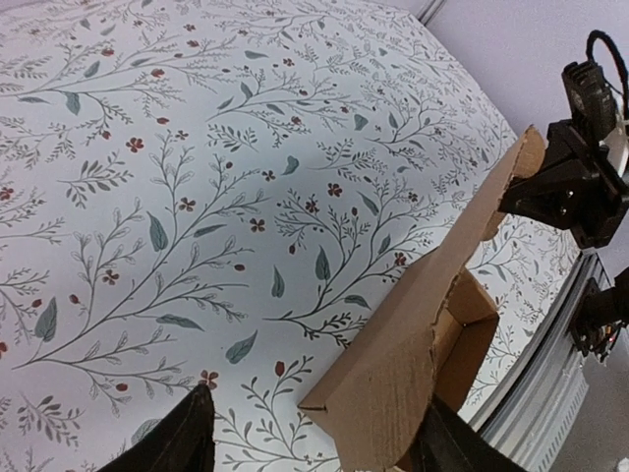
The actual distance between the spot at pixel (169,151) and the spot at pixel (400,168) is close to 262mm.
The camera sees the spot at pixel (353,264) at a depth of 305mm.
The spot at pixel (169,151) is at a depth of 280mm.
